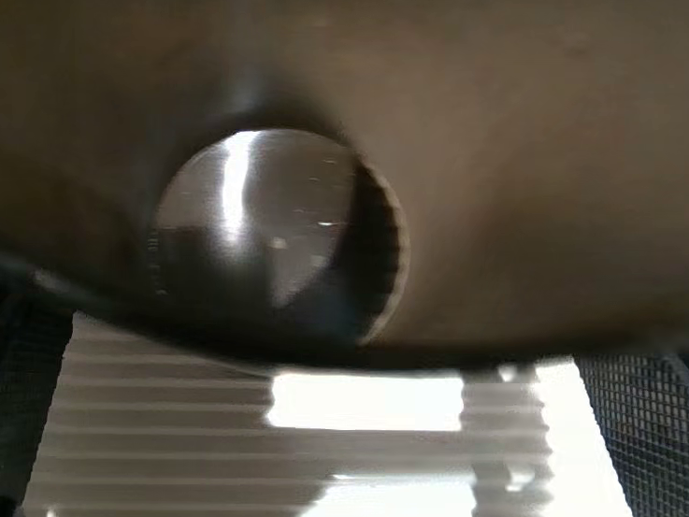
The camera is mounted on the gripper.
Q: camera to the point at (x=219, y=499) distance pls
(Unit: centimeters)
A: 12.3 centimeters or so.
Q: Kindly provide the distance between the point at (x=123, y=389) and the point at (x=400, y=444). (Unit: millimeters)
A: That's roughly 61 millimeters.
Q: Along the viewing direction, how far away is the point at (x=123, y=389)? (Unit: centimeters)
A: That's 12.6 centimeters.
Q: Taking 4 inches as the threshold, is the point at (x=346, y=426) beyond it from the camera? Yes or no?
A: yes
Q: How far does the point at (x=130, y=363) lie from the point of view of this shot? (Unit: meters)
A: Depth: 0.128 meters.
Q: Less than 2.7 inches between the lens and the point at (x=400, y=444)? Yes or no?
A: no
